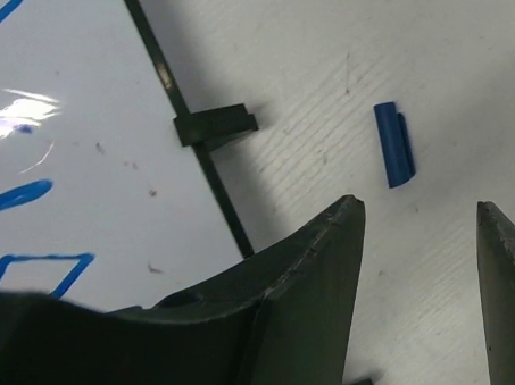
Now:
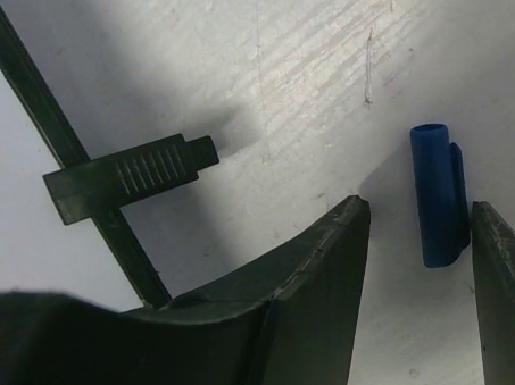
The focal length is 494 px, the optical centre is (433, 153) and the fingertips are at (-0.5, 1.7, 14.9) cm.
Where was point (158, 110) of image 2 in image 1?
[223, 100]
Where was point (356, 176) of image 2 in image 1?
[342, 137]
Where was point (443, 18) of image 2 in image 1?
[390, 43]
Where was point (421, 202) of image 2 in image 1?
[383, 149]
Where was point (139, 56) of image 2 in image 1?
[213, 70]
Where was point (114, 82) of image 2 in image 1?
[196, 85]
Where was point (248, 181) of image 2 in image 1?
[274, 144]
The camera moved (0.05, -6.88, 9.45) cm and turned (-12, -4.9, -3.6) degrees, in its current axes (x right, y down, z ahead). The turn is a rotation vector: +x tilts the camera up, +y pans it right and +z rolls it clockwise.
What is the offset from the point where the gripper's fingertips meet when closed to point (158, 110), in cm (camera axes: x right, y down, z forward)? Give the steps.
In image 1: (223, 100)
Lens distortion: small
Without the rotation = (223, 100) rotated by (12, 4.9, 3.6) degrees = (270, -17)
Parallax in y = -17 − 110 = -127 px
Pixels from centre = -17 − 153 = -170 px
Depth = (focal length × move down − pixels from centre × move ahead) ÷ parallax = (494 × (-6.88) − (-170) × 9.45) ÷ (-127) = (-3398.72 − (-1606.5)) ÷ (-127) = -1792.22 ÷ (-127) = 14.1 cm
Right of the camera = (x − centre x) × depth ÷ focal length = (158 − 433) × 14.1 ÷ 494 = -7.8 cm
Down from the camera = (y − centre y) × depth ÷ focal length = (110 − 153) × 14.1 ÷ 494 = -1.2 cm
From the fingertips = (right, down, depth) − fingertips = (-7.8, -1.2, 14.1) − (-0.5, 1.7, 14.9) = (-7.3, -2.9, -0.8) cm
Between the fingers? no
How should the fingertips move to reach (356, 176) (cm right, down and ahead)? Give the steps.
In image 1: (342, 137)
Lens distortion: small
Without the rotation = (342, 137) rotated by (12, 4.9, 3.6) degrees = (388, 27)
Parallax in y = 27 − 176 = -149 px
Pixels from centre = 27 − 153 = -126 px
Depth = (focal length × move down − pixels from centre × move ahead) ÷ parallax = (494 × (-6.88) − (-126) × 9.45) ÷ (-149) = (-3398.72 − (-1190.7)) ÷ (-149) = -2208.02 ÷ (-149) = 14.8 cm
Right of the camera = (x − centre x) × depth ÷ focal length = (356 − 433) × 14.8 ÷ 494 = -2.3 cm
Down from the camera = (y − centre y) × depth ÷ focal length = (176 − 153) × 14.8 ÷ 494 = 0.7 cm
From the fingertips = (right, down, depth) − fingertips = (-2.3, 0.7, 14.8) − (-0.5, 1.7, 14.9) = (-1.8, -1.0, -0.1) cm
Between the fingers? maybe
